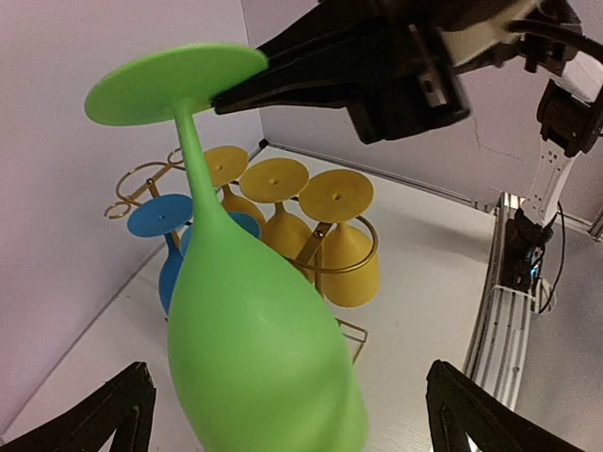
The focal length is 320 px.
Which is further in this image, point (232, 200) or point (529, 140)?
point (529, 140)

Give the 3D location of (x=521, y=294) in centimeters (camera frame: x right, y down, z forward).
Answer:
(47.5, 15.2, 54.1)

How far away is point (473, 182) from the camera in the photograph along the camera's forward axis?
2.485 ft

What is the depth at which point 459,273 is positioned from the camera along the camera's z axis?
613mm

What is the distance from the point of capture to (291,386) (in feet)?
0.31

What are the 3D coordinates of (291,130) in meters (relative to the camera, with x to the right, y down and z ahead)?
(-0.004, -0.278, 0.962)

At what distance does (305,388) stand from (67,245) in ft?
2.07

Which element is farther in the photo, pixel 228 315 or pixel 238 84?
pixel 238 84

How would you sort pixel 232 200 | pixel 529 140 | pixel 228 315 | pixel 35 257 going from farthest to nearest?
pixel 529 140 > pixel 35 257 > pixel 232 200 > pixel 228 315

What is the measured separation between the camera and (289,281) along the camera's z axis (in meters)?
0.12

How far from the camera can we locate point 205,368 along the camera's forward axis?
9.7 centimetres

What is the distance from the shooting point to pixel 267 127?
3.284ft

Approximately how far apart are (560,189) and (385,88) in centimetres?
47.1

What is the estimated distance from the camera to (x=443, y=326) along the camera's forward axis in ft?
1.77

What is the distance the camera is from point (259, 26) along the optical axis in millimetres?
751

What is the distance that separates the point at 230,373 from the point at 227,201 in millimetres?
330

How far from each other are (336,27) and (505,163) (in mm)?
760
